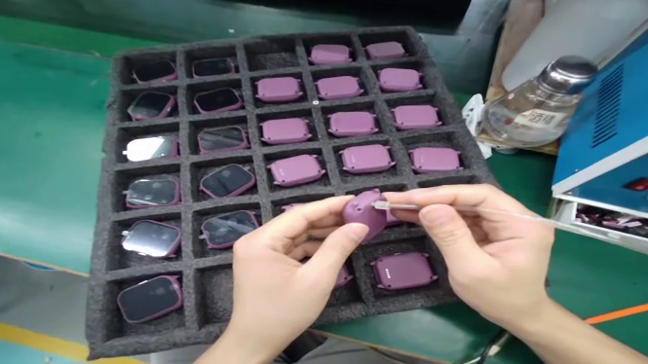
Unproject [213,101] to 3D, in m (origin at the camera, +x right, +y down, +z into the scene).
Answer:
(-0.118, -0.112, 0.364)

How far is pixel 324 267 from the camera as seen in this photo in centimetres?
19.0

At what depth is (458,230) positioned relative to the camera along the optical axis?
7.32 inches

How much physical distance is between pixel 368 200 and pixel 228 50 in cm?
32.3

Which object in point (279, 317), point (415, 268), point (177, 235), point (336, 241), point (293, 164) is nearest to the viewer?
point (279, 317)

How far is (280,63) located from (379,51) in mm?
122

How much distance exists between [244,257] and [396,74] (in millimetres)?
324

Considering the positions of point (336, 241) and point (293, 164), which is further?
point (293, 164)

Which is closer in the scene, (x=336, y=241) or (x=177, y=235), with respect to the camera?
(x=336, y=241)

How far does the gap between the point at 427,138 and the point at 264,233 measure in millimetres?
237

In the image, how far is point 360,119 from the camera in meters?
0.35

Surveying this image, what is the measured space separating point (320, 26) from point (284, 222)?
1.610 feet

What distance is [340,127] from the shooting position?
1.120ft

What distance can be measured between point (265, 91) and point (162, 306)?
11.90 inches

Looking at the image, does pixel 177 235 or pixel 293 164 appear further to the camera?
pixel 293 164

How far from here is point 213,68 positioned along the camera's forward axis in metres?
0.39

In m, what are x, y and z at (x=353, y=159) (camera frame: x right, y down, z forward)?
(0.029, -0.028, 0.317)

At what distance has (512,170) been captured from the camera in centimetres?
34.5

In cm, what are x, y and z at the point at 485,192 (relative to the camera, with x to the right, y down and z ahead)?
(9.5, 0.8, 18.3)

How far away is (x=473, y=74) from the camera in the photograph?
1.434 feet

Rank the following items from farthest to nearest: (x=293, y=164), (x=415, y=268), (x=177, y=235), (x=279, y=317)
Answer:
(x=293, y=164) → (x=177, y=235) → (x=415, y=268) → (x=279, y=317)

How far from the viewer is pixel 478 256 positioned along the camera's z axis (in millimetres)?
177

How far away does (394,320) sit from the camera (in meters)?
0.27
